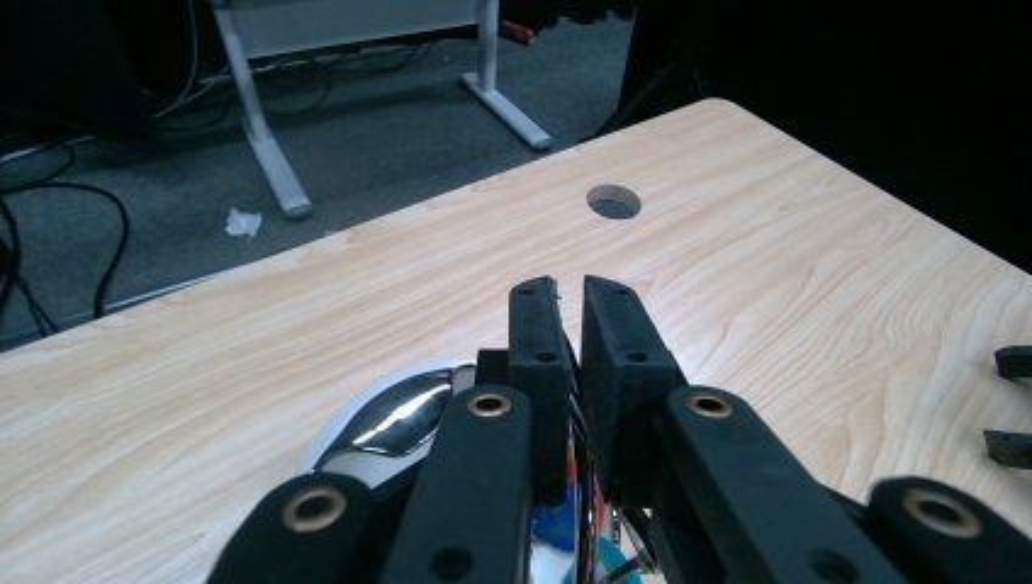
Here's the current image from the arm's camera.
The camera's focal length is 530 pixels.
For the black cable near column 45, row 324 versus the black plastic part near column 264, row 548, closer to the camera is the black plastic part.
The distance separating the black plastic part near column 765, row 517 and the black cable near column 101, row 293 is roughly 57 inches.
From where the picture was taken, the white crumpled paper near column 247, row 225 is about 52 inches away.
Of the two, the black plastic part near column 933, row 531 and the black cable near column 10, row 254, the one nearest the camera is the black plastic part.
